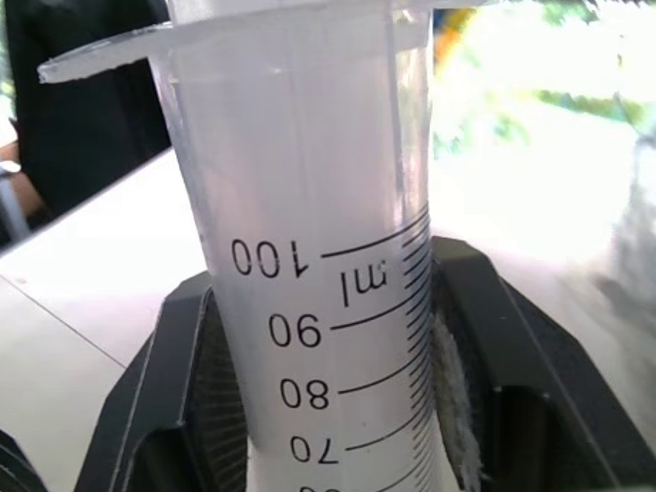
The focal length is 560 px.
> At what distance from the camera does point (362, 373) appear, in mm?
Somewhere near 77mm.
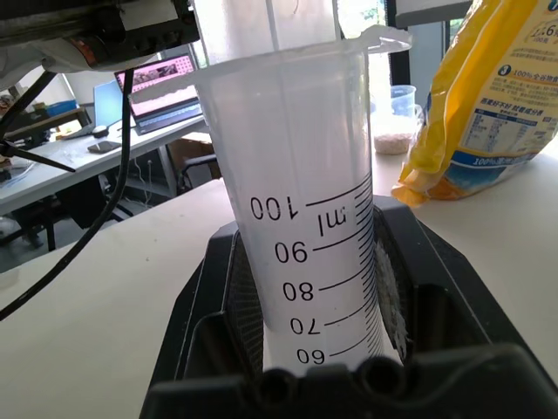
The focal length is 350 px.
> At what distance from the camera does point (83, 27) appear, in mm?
Somewhere near 93mm.
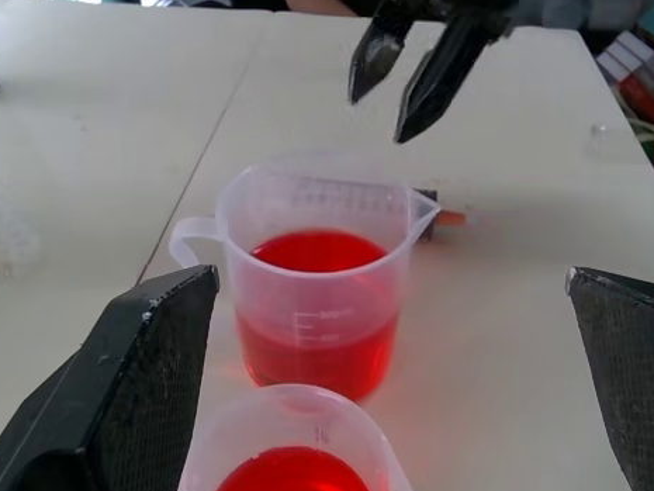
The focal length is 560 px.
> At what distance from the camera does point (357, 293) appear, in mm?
Somewhere near 241mm.
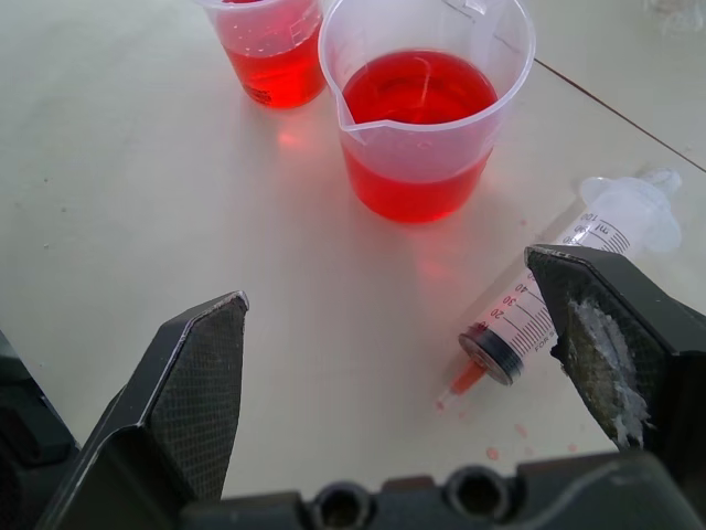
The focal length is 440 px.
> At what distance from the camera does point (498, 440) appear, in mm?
Somewhere near 222mm.
